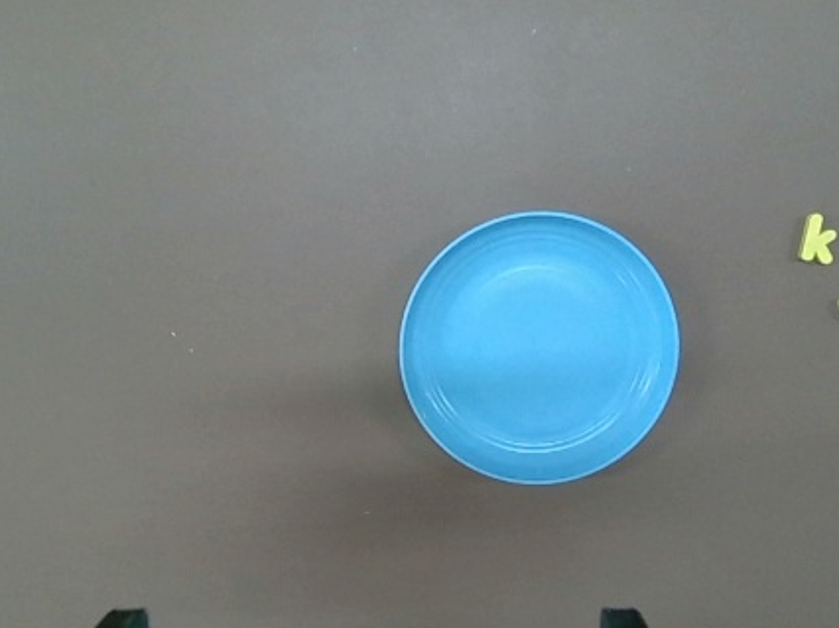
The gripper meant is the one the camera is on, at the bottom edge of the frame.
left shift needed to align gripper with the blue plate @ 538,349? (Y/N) N
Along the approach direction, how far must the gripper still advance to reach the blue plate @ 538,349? I'd say 397 mm.
